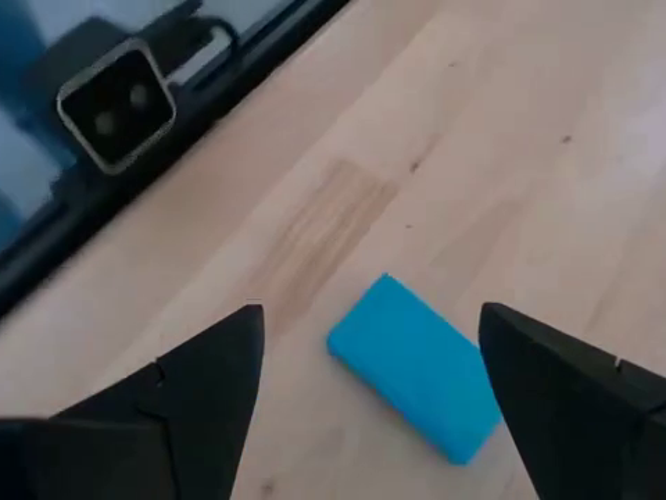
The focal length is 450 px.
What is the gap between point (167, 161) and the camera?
21.3 cm

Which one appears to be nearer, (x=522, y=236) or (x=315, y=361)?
(x=315, y=361)

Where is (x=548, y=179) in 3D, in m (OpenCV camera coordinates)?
(0.099, -0.032, 0.205)

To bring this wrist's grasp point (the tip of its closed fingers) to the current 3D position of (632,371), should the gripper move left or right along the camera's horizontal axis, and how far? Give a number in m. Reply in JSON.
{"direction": "right", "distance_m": 0.035}

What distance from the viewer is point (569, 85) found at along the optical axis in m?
0.23

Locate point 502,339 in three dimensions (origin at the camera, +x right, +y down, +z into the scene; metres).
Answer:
(0.035, 0.019, 0.093)

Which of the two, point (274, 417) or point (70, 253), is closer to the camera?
point (274, 417)

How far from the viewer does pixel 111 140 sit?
18.8 cm

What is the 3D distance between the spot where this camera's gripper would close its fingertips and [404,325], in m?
0.06

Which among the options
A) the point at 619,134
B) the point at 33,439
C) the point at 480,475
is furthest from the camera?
the point at 619,134

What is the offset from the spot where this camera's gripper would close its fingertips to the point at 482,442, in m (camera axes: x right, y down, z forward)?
(0.038, 0.045, 0.038)

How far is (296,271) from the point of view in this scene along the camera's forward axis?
0.619ft

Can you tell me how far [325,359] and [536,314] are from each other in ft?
0.28

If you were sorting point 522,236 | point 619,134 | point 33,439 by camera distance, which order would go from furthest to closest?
point 619,134 → point 522,236 → point 33,439

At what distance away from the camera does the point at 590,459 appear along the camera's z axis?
68mm

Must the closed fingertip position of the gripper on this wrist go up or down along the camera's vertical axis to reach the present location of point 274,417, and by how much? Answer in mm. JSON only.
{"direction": "down", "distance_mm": 43}

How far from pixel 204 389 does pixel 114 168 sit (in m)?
0.16

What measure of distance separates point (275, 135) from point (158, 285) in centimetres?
8.9

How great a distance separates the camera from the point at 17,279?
0.19 m

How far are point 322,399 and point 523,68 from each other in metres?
0.20

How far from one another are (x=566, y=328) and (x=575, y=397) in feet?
0.39

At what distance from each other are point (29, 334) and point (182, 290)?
0.205 ft

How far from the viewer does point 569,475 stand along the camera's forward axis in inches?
2.88

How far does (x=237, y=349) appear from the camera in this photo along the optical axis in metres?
0.08

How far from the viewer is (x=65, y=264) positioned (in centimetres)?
19.4

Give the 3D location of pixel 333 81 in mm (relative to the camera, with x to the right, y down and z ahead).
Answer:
(0, -88, 234)
